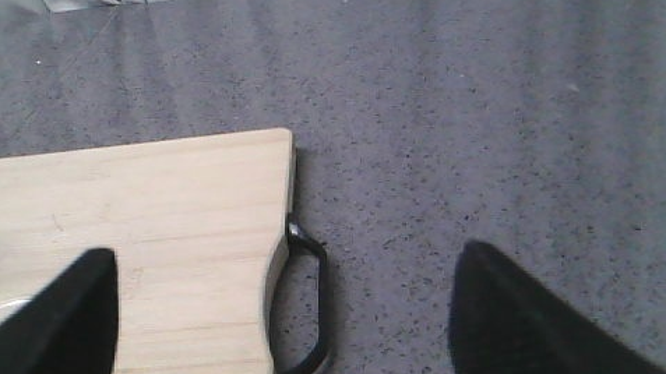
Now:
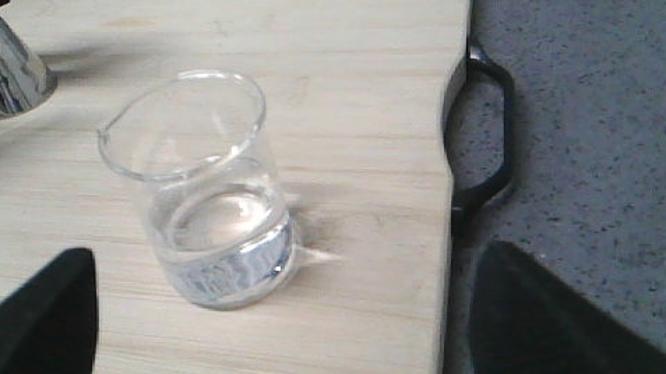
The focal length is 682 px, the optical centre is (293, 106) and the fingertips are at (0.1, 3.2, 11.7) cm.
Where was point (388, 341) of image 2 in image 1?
out of view
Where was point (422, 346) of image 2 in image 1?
out of view
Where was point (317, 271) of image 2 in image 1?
out of view
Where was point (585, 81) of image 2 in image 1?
[389, 247]
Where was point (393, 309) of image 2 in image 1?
out of view
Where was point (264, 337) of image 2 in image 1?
out of view
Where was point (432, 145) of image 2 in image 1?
[254, 331]
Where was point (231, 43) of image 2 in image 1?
[67, 238]
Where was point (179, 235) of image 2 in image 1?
out of view
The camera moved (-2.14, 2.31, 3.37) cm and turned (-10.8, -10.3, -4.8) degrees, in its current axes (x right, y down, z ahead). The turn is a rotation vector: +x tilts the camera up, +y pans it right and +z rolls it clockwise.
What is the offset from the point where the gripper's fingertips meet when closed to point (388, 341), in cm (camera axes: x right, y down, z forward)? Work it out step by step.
Match in image 1: out of view, so can't triangulate
Depth by eye ≈ 19.3 cm
Right of the camera = (x − centre x) × depth / focal length = (388 − 293) × 19.3 / 682 = 2.7 cm
Down from the camera = (y − centre y) × depth / focal length = (341 − 106) × 19.3 / 682 = 6.7 cm
From the fingertips = (right, down, depth) − fingertips = (2.7, 6.7, 19.3) − (0.1, 3.2, 11.7) = (2.6, 3.5, 7.6) cm
Would the fingertips close on that exact spot? no
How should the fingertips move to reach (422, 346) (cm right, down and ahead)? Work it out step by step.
Match in image 1: out of view, so can't triangulate
Depth by eye ≈ 19.0 cm
Right of the camera = (x − centre x) × depth / focal length = (422 − 293) × 19.0 / 682 = 3.6 cm
Down from the camera = (y − centre y) × depth / focal length = (346 − 106) × 19.0 / 682 = 6.7 cm
From the fingertips = (right, down, depth) − fingertips = (3.6, 6.7, 19.0) − (0.1, 3.2, 11.7) = (3.5, 3.5, 7.3) cm
Would the fingertips close on that exact spot? no
